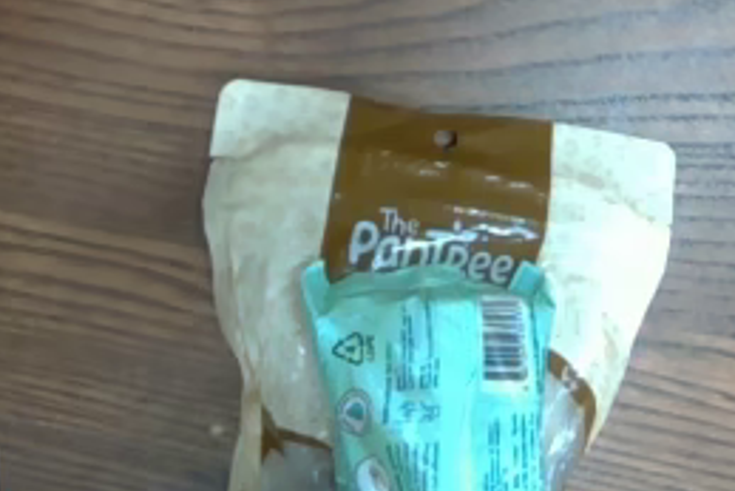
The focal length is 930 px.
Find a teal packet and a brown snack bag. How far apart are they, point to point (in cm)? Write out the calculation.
Teal packet: pixel (429, 336), depth ≈ 26.6 cm
Brown snack bag: pixel (367, 185), depth ≈ 29.2 cm
Difference in the image plane ≈ 4.6 cm
Depth difference = 29.2 − 26.6 = 2.6 cm
Straight-line distance = √(difference in the image plane² + depth difference²) = √(4.6² + 2.6²) = 5.3 cm
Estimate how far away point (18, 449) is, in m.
0.317
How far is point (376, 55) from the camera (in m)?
0.316
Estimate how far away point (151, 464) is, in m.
0.316
